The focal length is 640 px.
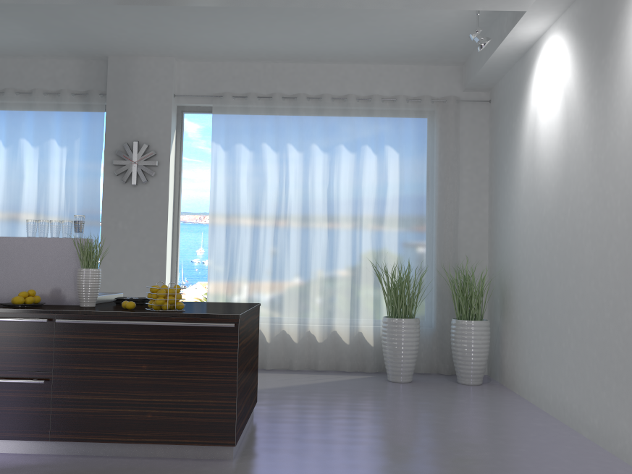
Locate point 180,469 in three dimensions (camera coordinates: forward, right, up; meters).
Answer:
(3.58, -0.75, -1.29)

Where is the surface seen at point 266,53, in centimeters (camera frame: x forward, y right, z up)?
(706, -55, 203)

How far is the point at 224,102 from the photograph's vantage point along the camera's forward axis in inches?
287

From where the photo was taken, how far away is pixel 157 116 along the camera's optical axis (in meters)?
7.22

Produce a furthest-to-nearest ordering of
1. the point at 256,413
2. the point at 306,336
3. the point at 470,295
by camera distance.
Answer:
the point at 306,336 → the point at 470,295 → the point at 256,413

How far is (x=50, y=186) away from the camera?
729 centimetres

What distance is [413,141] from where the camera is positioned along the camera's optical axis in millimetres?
7291

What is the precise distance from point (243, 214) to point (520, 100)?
3.17 metres

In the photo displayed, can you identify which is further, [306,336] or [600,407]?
[306,336]

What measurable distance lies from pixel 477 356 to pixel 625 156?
9.79 ft

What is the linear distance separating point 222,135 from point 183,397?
4.10m

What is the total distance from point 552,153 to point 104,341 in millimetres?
3755

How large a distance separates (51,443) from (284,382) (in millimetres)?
2899

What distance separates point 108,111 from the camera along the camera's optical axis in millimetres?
7226

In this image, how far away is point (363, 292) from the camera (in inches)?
283

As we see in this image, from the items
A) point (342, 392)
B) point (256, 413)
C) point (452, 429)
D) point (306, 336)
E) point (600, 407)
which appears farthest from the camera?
point (306, 336)

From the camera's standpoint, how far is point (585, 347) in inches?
180

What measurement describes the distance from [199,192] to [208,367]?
398 centimetres

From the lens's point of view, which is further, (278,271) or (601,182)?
(278,271)

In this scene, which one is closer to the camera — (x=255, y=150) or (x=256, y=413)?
(x=256, y=413)

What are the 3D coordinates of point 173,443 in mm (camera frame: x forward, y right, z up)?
(3733, -829, -1202)

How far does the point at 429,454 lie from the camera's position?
399cm

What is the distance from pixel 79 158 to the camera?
7316mm
